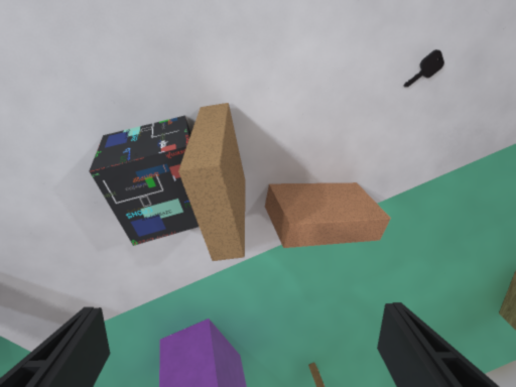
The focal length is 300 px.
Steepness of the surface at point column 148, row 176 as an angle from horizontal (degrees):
0
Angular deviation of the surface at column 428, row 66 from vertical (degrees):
89
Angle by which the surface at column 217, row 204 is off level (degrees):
13
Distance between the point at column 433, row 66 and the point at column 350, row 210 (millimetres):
158
